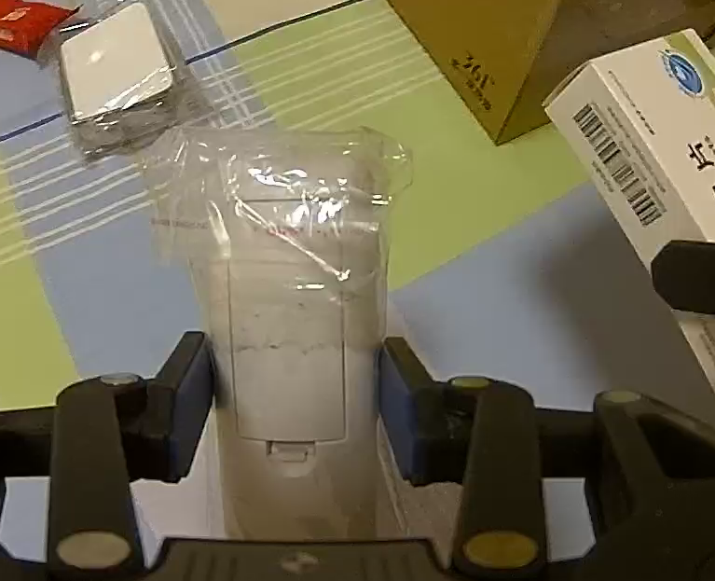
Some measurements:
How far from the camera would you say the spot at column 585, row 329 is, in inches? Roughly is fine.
14 in
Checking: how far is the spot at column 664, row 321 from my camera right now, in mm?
349 mm
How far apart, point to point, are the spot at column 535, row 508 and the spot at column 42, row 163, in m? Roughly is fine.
0.34 m
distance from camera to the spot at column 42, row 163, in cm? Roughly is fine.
34 cm
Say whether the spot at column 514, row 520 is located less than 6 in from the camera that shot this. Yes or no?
yes
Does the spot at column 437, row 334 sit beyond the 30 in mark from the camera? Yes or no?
no
